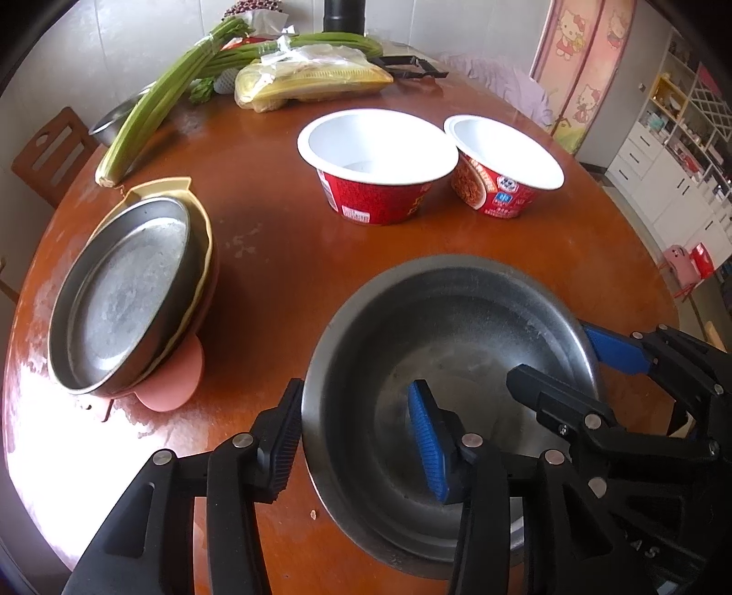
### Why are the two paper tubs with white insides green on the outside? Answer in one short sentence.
The two tubs are actually red on the outside, not green.

### Which of the spot at 190,291 and the spot at 172,161 is the camera farther from?
The spot at 172,161

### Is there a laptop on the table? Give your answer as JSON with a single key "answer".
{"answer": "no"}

### What's the distance to the spot at 496,229 from the camera position?
20.3 centimeters

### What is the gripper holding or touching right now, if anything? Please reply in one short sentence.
It appears to be gripping the rim of a large grey metal bowl.

### Which one is more in the foreground, the big steel bowl seen at 458,348 or the round wooden desk seen at 284,238?
The big steel bowl

### Is the spot at 195,137 or the spot at 374,506 the nearer one?
The spot at 374,506

